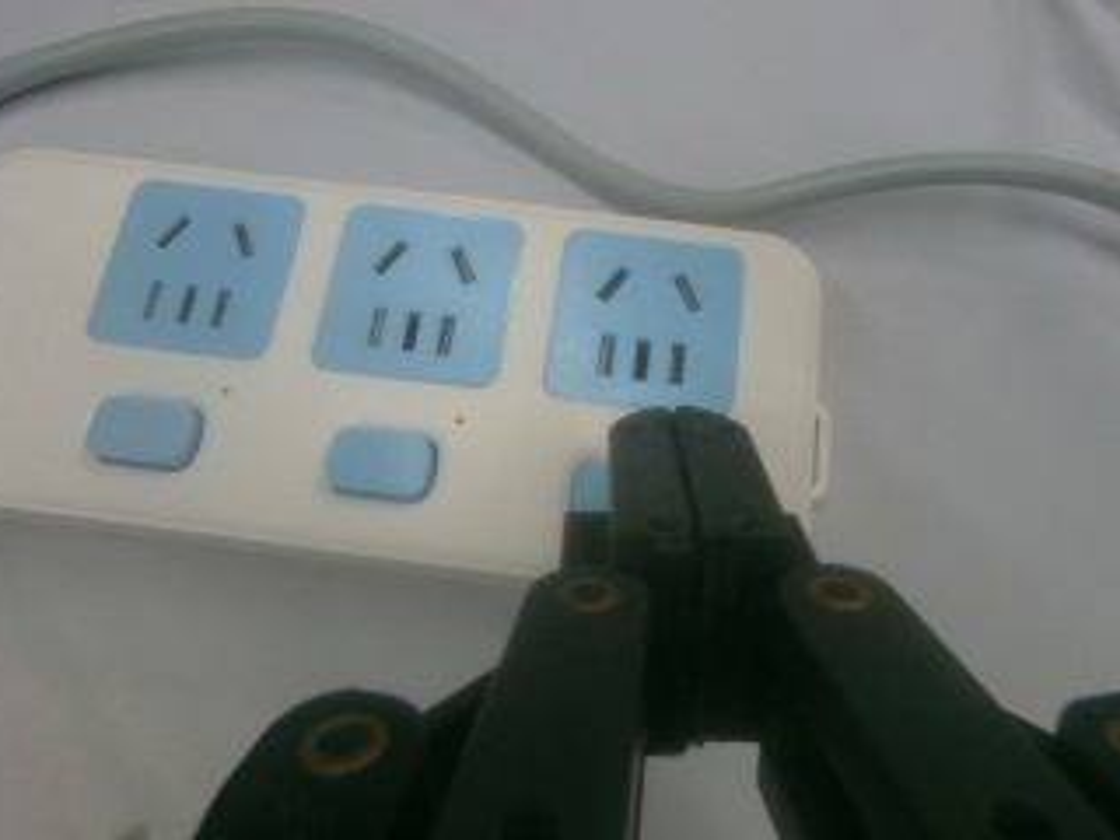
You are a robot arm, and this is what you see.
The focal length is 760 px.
Seen from the camera, which direction should I sweep my arm to get from the blue switch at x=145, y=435 over to the power strip: left or right? Answer: right
To tow the blue switch farther from the power strip, which way should the robot drag it, left or right? Answer: left
